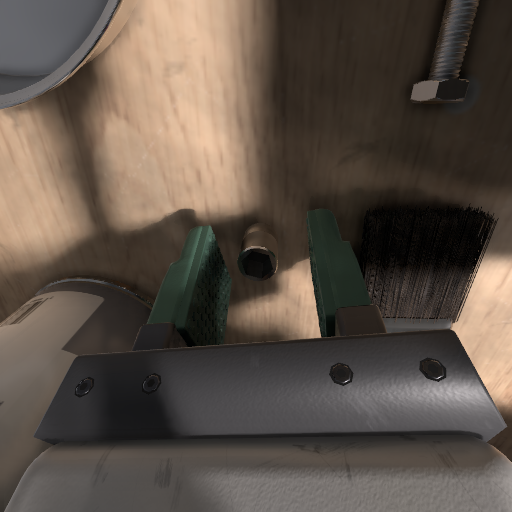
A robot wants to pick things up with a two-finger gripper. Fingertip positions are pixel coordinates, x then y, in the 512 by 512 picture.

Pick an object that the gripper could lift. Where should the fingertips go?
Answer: [[221, 237], [299, 248]]

